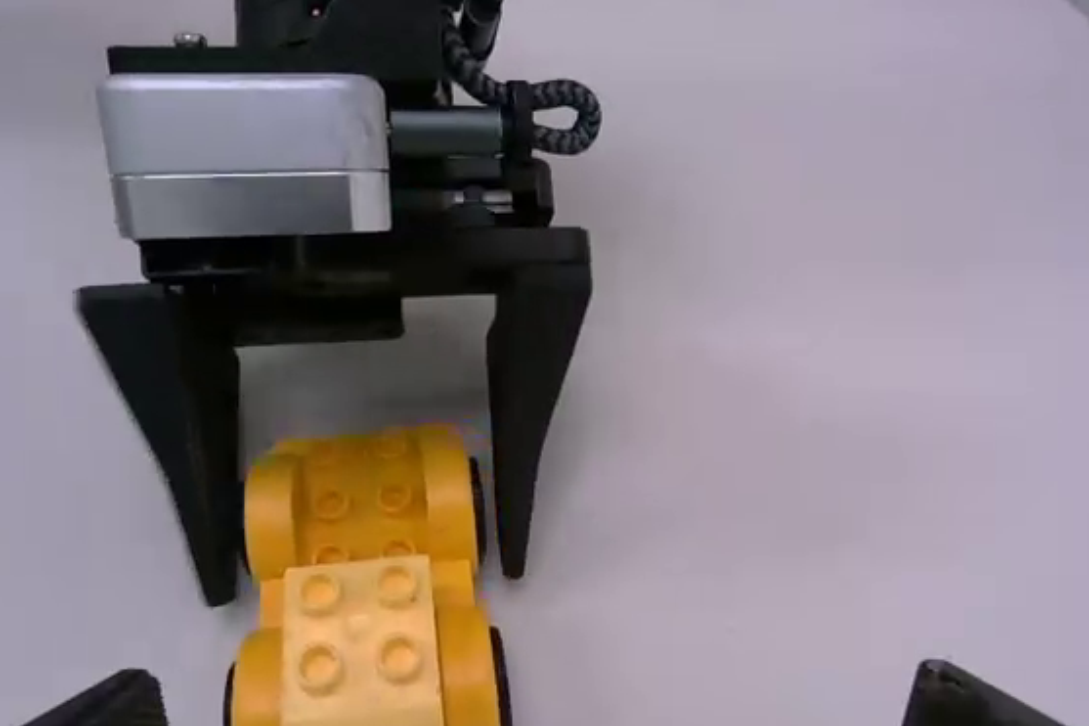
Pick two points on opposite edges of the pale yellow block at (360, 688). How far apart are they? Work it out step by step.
True size ≈ 3.2 cm
Opposite edges: (281, 697), (439, 680)
Apparent size = √((439 − 281)² + (697 − 680)²) = 159 px
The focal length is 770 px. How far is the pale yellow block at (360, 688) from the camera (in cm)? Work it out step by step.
Distance = focal length × true size ÷ apparent size = 770 × 3.2 ÷ 159 = 15.5 cm
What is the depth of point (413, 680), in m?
0.158
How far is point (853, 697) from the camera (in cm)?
19.8
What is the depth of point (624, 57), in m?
0.370
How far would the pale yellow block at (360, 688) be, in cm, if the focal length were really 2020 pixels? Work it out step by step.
Distance = focal length × true size ÷ apparent size = 2020 × 3.2 ÷ 159 = 40.7 cm
